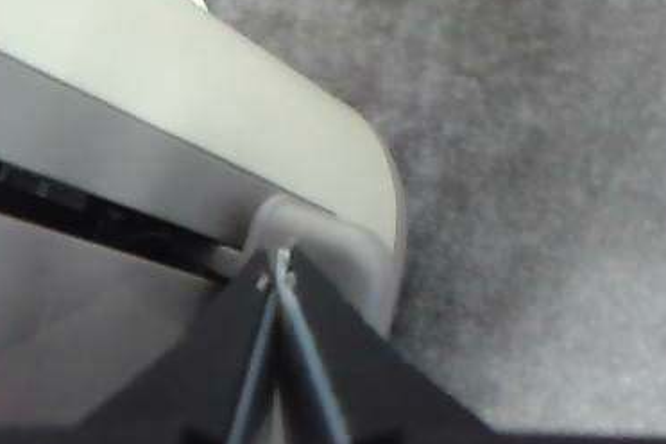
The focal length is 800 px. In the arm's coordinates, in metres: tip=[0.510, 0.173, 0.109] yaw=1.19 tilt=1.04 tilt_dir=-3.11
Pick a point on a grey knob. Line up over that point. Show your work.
Grey knob: pixel (323, 240)
Going straight down, the gripper lands at: (492, 412)
Offset right in the image ≈ -0.007 m
Offset up in the image ≈ 0.022 m
Image right, in the arm's axes = (cos(yaw), sin(yaw)) = (cos(1.19), sin(1.19)) = (0.372, 0.928)
Image up, in the arm's axes = (-sin(yaw), cos(yaw)) = (-0.928, 0.372)
Move = offset right * image right + offset up * image up = -0.007 * (0.372, 0.928) + 0.022 * (-0.928, 0.372) = (-0.023, 0.002) m
Goal = tip + move = (0.510, 0.173) + (-0.023, 0.002) = (0.487, 0.175) m
Distance to move = sqrt((-0.023)^2 + 0.002^2) = 0.023 m
Lined up to begin with (within 0.02 m)? 0.023 >= 0.02, so no
